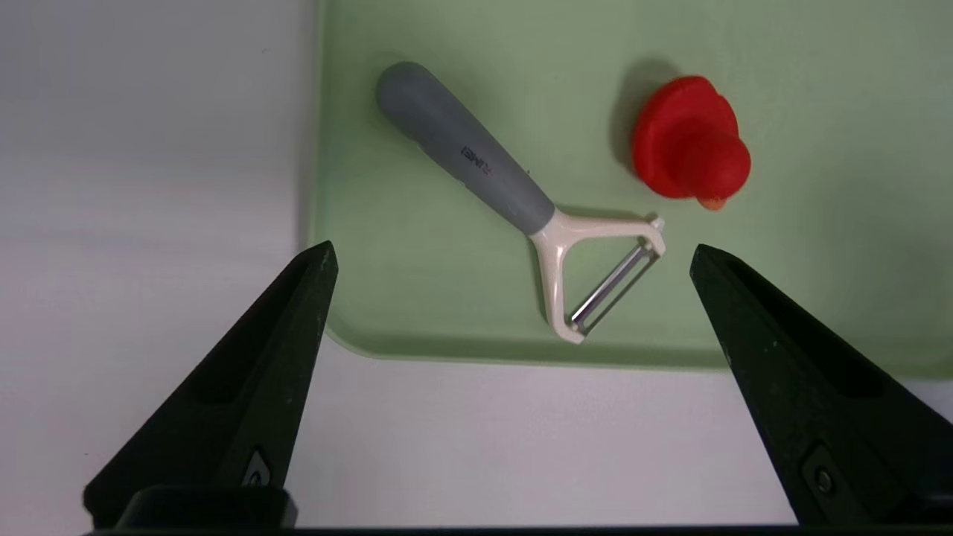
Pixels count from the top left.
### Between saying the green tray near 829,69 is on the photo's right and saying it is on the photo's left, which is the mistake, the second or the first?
the second

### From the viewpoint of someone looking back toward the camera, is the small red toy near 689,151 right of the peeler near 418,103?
no

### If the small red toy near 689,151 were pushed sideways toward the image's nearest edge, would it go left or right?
right

